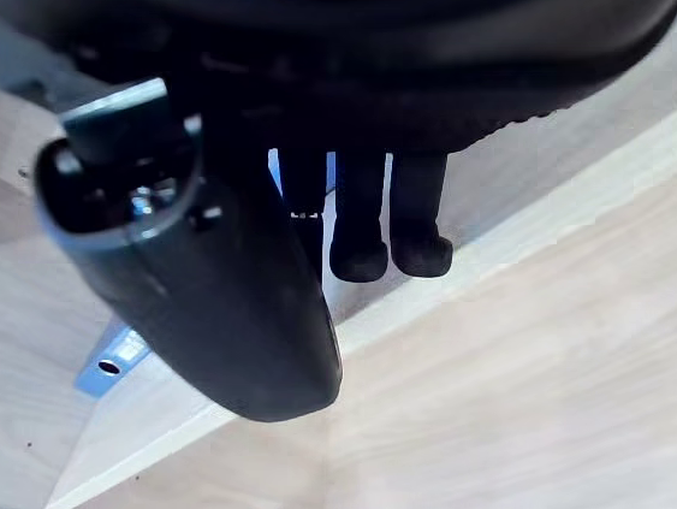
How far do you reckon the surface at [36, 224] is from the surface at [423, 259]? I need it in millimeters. 630
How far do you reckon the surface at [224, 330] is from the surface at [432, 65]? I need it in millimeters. 52
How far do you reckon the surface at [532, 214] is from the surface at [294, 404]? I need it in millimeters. 86
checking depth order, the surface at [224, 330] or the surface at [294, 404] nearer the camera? surface at [224, 330]
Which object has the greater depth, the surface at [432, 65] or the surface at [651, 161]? surface at [651, 161]
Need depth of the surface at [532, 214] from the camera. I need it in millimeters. 109
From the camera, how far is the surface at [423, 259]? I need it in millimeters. 109
